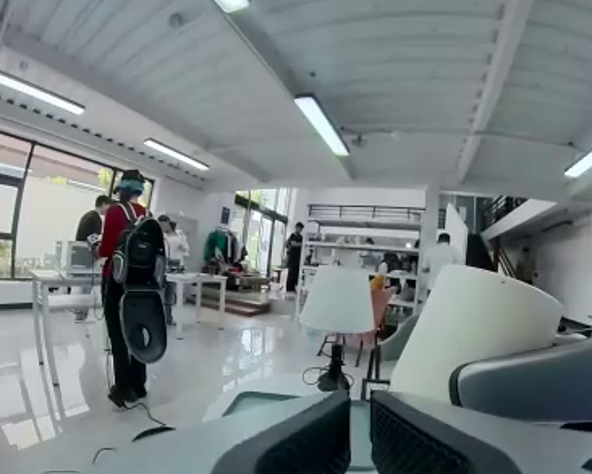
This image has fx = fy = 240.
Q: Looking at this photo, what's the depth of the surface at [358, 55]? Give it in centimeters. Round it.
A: Depth: 194 cm.
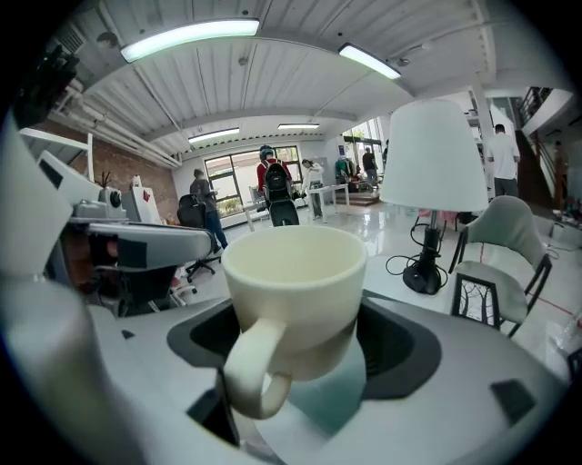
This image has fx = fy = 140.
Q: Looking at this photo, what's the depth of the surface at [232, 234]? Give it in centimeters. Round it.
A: Depth: 353 cm.
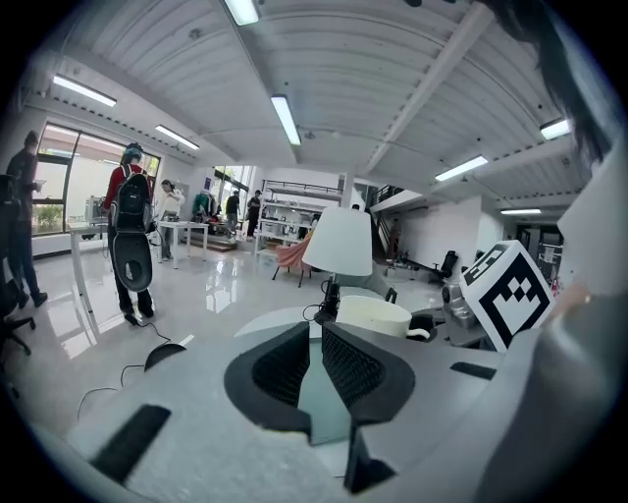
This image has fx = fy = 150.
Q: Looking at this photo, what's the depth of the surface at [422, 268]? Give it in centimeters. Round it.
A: Depth: 426 cm.
